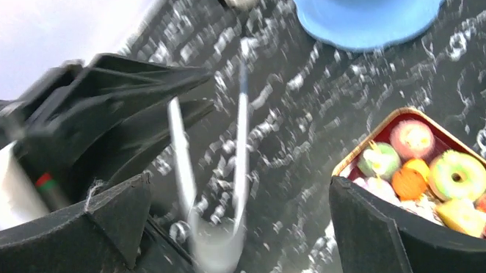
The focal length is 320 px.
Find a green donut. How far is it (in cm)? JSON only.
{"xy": [458, 174], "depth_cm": 42.8}
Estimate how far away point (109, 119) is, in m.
0.18
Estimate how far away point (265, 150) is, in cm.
53.5
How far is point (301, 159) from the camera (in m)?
0.51
